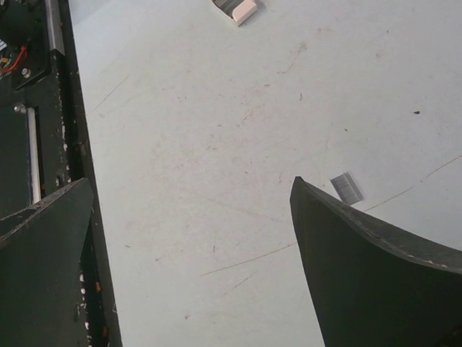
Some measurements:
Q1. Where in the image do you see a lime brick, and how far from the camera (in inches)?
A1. Not in view

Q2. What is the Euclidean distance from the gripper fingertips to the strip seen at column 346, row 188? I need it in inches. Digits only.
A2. 7.7

